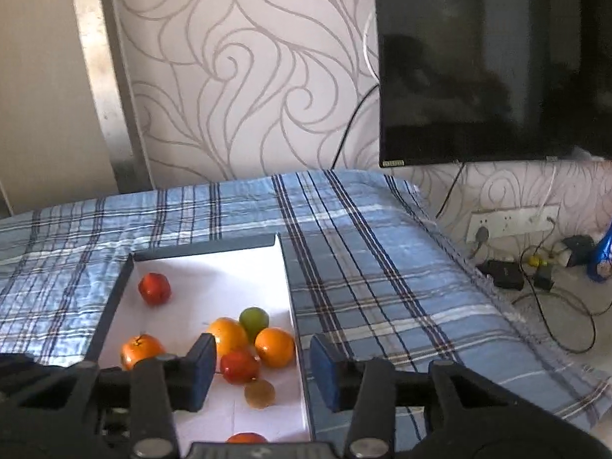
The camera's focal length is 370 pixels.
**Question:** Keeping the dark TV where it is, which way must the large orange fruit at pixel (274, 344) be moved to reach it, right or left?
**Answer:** right

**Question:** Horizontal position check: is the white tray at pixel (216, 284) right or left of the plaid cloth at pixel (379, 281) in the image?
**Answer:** left

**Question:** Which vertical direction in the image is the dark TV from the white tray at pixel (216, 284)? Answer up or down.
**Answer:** up

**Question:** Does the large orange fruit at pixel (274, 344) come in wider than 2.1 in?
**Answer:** no

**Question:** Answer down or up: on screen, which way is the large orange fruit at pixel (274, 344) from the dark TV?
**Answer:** down

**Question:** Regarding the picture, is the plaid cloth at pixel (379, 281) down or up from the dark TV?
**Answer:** down

